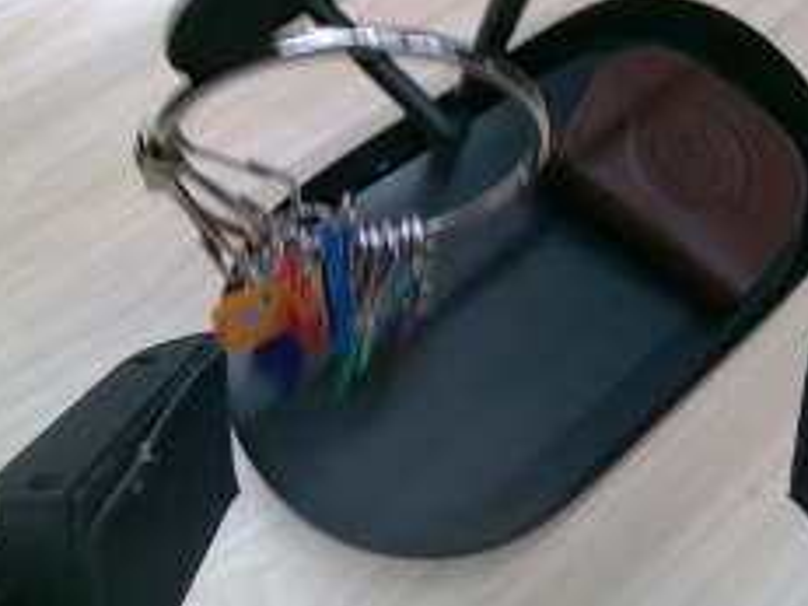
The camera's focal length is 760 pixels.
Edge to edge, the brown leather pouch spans 103 mm.
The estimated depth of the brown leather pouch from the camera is 313 mm.
